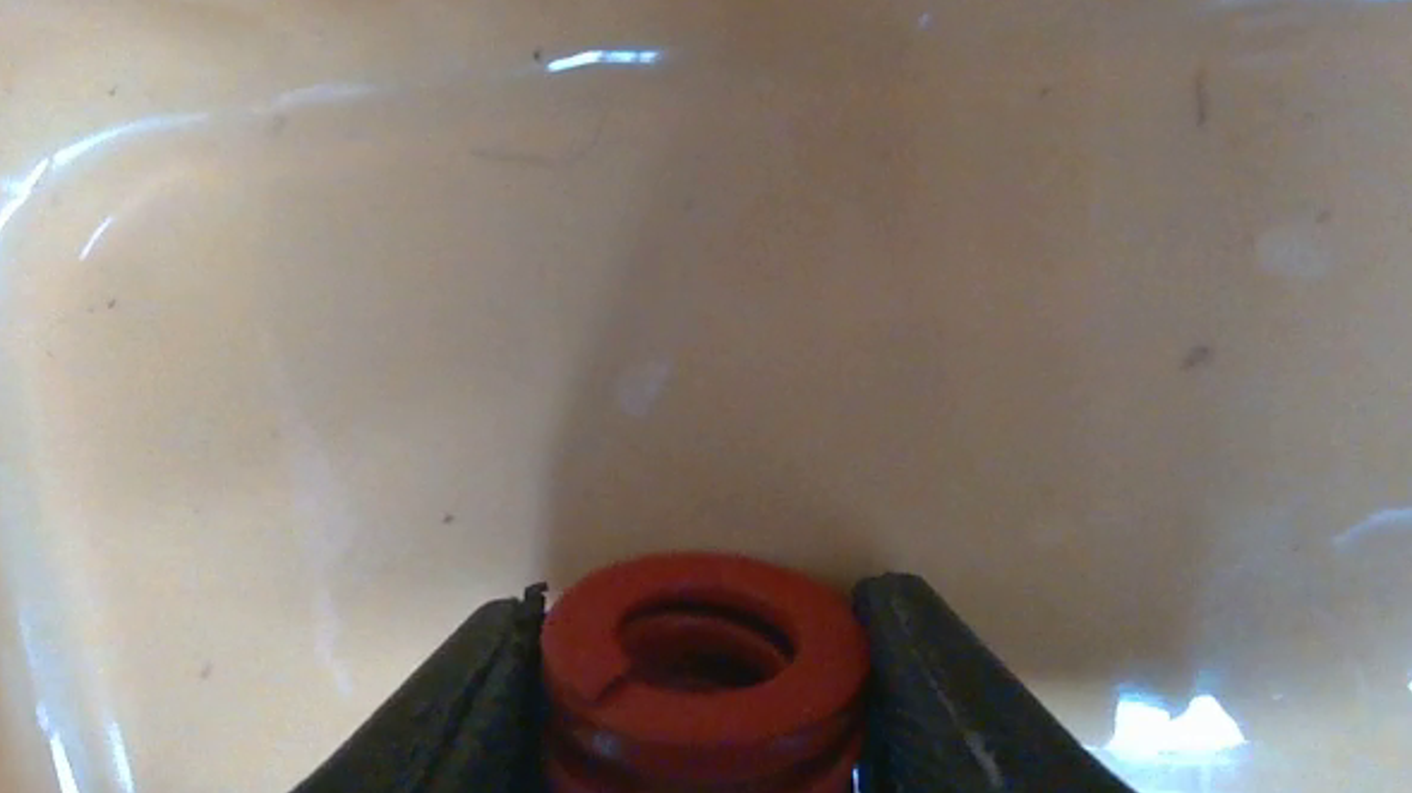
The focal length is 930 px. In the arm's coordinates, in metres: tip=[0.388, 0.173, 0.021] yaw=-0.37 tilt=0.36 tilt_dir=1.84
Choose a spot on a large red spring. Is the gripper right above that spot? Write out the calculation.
Large red spring: pixel (703, 705)
Going straight down, the gripper lands at: (680, 635)
Gap right in the picture ≈ 0.005 m
Gap up in the picture ≈ 0.003 m
Picture right, in the arm's axes = (cos(yaw), sin(yaw)) = (cos(-0.37), sin(-0.37)) = (0.932, -0.362)
Picture up, in the arm's axes = (-sin(yaw), cos(yaw)) = (0.362, 0.932)
Move = gap right × picture right + gap up × picture up = 0.005 × (0.932, -0.362) + 0.003 × (0.362, 0.932) = (0.006, 0.001) m
Goal = tip + move = (0.388, 0.173) + (0.006, 0.001) = (0.394, 0.174) m
Length of the move = √(0.006² + 0.001²) = 0.006 m
Lined up (within 0.02 m)? 0.006 < 0.02, so yes
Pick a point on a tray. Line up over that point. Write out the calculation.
Tray: pixel (634, 104)
Going straight down, the gripper lands at: (680, 635)
Gap right in the picture ≈ -0.004 m
Gap up in the picture ≈ 0.053 m
Picture right, in the arm's axes = (cos(yaw), sin(yaw)) = (cos(-0.37), sin(-0.37)) = (0.932, -0.362)
Picture up, in the arm's axes = (-sin(yaw), cos(yaw)) = (0.362, 0.932)
Move = gap right × picture right + gap up × picture up = -0.004 × (0.932, -0.362) + 0.053 × (0.362, 0.932) = (0.015, 0.051) m
Goal = tip + move = (0.388, 0.173) + (0.015, 0.051) = (0.403, 0.224) m
Length of the move = √(0.015² + 0.051²) = 0.053 m
Lined up already (within 0.02 m)? 0.053 ≥ 0.02, so no
